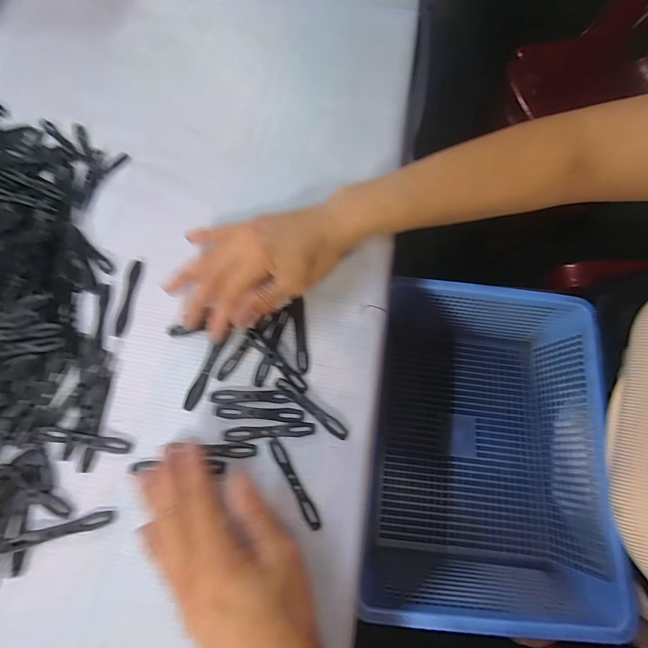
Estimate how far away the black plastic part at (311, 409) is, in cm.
28.7
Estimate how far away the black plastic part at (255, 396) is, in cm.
28.9
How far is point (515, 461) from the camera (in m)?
0.340
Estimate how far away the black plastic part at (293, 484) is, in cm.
27.0
